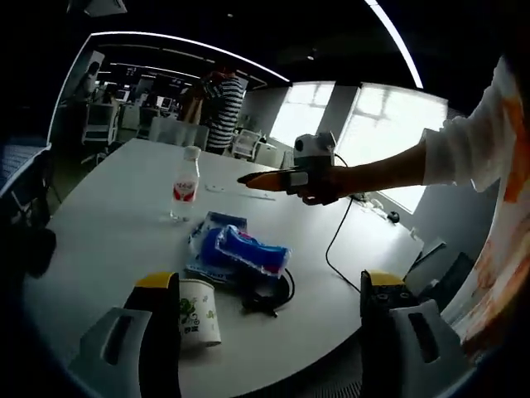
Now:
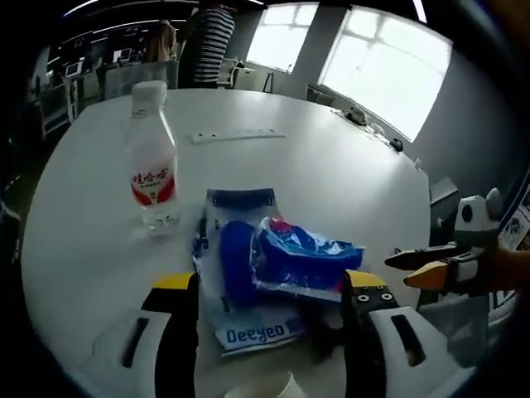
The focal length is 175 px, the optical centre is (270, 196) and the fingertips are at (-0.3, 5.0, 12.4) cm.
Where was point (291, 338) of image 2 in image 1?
[225, 282]
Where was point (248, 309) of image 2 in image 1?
[208, 264]
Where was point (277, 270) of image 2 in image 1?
[230, 247]
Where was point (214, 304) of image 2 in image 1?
[193, 255]
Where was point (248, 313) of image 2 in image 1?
[207, 265]
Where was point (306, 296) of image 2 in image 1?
[241, 261]
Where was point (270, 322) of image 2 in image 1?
[217, 272]
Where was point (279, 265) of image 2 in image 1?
[232, 245]
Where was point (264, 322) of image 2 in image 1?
[214, 270]
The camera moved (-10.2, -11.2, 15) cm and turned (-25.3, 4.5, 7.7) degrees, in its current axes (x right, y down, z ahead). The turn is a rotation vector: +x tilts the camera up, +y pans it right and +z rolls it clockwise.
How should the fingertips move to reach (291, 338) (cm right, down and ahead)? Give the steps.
Match in image 1: (225, 282)
Lens distortion: too large to triangulate
Depth ≈ 13.1 cm
Right of the camera ≈ 2.2 cm
Down from the camera ≈ 14.2 cm
From the fingertips = (right, down, depth) - fingertips = (2.2, 14.2, 13.1) - (-0.3, 5.0, 12.4) = (2.5, 9.2, 0.7) cm
If I closed now, would that point be between the fingertips? no
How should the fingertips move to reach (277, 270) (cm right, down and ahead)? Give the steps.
Match in image 1: (230, 247)
Lens distortion: small
Without the rotation = (230, 247) rotated by (25.3, -4.5, -7.7) degrees = (219, 174)
Shift in y = 174 - 270 = -96 px
Pixels from centre = 174 - 196 = -22 px
Depth = (focal length × move down - pixels from centre × move ahead) / shift = (175 × (-11.2) - (-22) × 15) / (-96) = (-1960 - (-330)) / (-96) = -1630 / (-96) = 17.0 cm
Right of the camera ≈ 0.8 cm
Down from the camera ≈ 7.7 cm
From the fingertips = (right, down, depth) - fingertips = (0.8, 7.7, 17.0) - (-0.3, 5.0, 12.4) = (1.1, 2.7, 4.6) cm
If I closed now, would that point be between the fingertips? no
